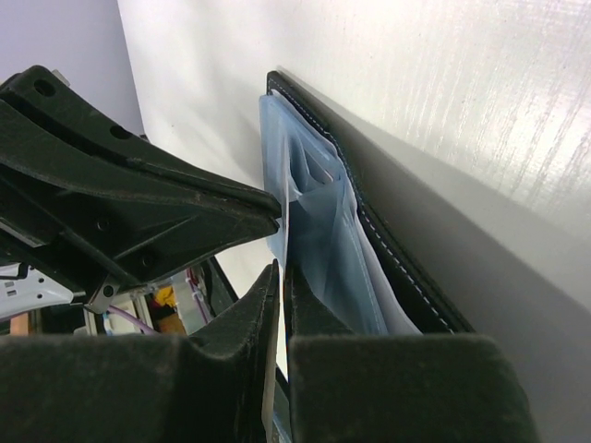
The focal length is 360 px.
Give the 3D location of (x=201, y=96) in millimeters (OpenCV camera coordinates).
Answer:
(-75, -99, 282)

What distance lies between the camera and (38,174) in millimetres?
135

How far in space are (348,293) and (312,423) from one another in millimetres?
107

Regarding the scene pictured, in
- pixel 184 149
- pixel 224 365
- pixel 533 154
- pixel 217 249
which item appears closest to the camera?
pixel 224 365

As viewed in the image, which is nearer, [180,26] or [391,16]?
[391,16]

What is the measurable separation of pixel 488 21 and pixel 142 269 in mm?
174

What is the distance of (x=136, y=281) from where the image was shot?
183 mm

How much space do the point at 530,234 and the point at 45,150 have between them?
163mm

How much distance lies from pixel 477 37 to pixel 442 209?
4.5 centimetres

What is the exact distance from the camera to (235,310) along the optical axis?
9.6cm

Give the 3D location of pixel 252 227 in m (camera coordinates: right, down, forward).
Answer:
(-0.021, 0.002, 0.168)

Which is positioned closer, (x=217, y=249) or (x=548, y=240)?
(x=548, y=240)

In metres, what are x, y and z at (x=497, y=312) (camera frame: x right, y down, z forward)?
(0.054, 0.024, 0.098)

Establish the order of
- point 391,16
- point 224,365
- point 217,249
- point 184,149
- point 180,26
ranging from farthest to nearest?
point 184,149, point 180,26, point 217,249, point 391,16, point 224,365

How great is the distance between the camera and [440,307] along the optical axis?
0.10 meters

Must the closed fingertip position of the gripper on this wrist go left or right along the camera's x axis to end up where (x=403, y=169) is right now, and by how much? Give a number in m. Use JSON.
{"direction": "right", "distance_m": 0.039}

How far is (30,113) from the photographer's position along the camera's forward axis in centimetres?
14.6

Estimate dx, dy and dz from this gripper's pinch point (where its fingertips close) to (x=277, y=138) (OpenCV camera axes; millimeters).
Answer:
(-4, -59, 21)

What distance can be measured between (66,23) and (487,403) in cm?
70.9

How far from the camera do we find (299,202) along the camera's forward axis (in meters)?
0.14

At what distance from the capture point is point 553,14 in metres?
0.07

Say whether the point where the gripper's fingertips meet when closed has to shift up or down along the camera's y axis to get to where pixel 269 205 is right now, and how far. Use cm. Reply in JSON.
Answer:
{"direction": "up", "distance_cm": 2.8}

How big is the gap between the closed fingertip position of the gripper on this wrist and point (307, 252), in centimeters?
1.3

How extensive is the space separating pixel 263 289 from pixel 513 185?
0.07 meters

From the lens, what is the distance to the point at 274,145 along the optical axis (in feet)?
0.57

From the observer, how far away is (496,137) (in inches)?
3.36

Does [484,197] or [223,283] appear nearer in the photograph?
[484,197]
